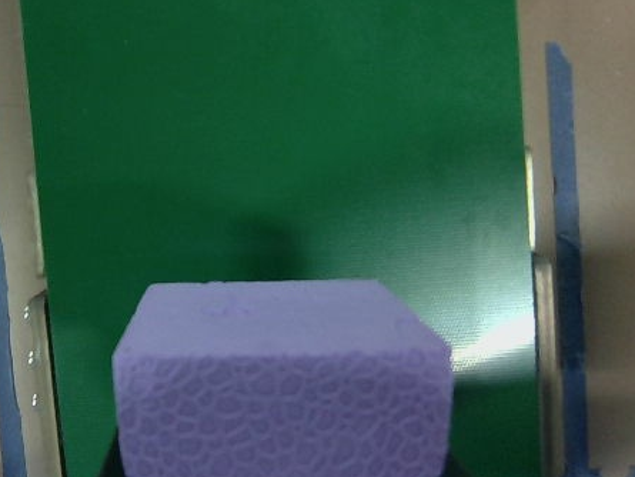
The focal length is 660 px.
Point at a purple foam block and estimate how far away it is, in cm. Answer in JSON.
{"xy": [283, 419], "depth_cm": 12.1}
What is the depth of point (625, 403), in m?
0.277
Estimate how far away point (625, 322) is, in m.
0.274
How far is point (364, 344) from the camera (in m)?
0.123
